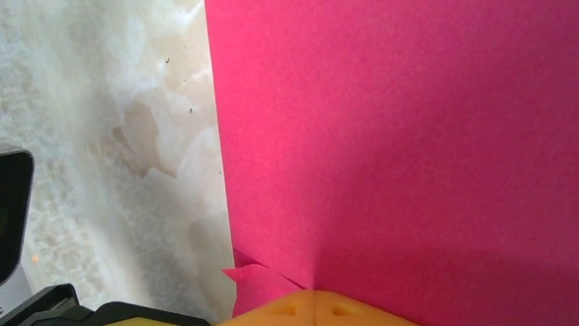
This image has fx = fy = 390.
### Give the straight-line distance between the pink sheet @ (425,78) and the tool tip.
around 62 mm

